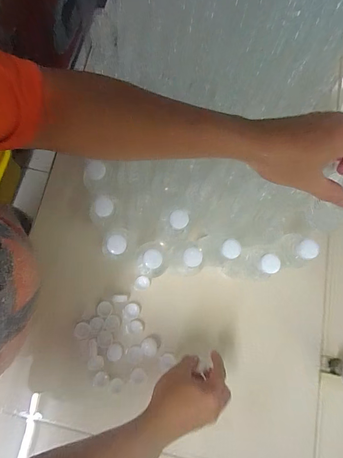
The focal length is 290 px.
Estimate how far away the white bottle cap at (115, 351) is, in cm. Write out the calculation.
Edges: (114, 343), (114, 362)
Physical size ≈ 3.4 cm
Apparent size = 362 − 343 = 19 px
Distance from the camera = focal length × physical size / apparent size = 290 × 3.4 / 19 = 51.9 cm
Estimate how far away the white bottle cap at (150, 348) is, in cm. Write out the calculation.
Edges: (149, 337), (149, 357)
Physical size ≈ 3.7 cm
Apparent size = 357 − 337 = 20 px
Distance from the camera = focal length × physical size / apparent size = 290 × 3.7 / 20 = 53.6 cm
